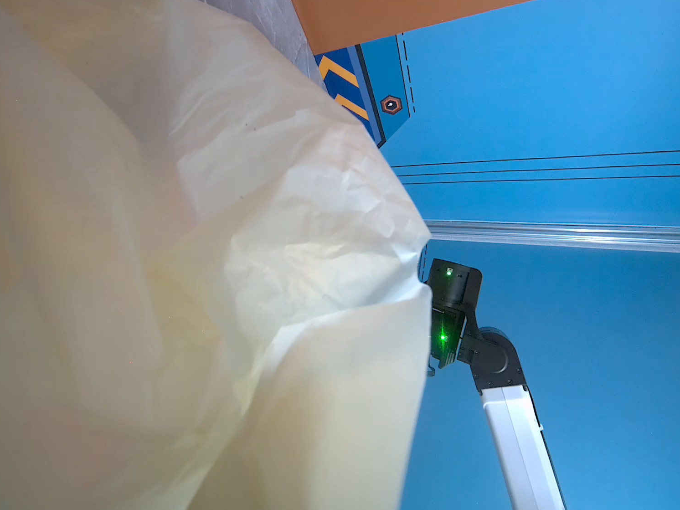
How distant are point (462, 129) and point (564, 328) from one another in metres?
0.54

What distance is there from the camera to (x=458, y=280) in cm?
43.1

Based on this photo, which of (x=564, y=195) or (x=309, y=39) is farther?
(x=564, y=195)

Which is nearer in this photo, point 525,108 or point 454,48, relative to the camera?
point 454,48

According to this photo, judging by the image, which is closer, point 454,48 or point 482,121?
point 454,48

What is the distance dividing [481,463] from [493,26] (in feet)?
2.73

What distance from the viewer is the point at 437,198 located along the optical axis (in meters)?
0.90

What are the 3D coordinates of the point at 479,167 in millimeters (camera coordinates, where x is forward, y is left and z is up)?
(759, -330, 195)

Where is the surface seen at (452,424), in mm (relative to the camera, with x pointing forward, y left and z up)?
(794, -282, -400)

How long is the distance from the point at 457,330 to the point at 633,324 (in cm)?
63.6

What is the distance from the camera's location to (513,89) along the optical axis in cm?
57.5

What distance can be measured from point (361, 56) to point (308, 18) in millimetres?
112

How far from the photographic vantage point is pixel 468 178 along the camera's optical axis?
0.80 m

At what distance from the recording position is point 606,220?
81.8 cm

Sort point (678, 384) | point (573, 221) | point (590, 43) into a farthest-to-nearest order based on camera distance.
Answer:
point (573, 221), point (678, 384), point (590, 43)

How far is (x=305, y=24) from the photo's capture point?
54.2 centimetres

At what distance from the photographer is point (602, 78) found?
1.735 feet

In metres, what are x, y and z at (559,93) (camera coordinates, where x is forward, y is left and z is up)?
(0.565, -0.382, 0.265)

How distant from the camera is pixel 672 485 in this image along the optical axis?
64.9cm

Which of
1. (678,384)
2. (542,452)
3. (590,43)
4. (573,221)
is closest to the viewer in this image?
(542,452)

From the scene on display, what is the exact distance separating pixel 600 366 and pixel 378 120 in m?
0.74

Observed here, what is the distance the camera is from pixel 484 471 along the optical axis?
735mm

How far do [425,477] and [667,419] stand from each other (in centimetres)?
51.4
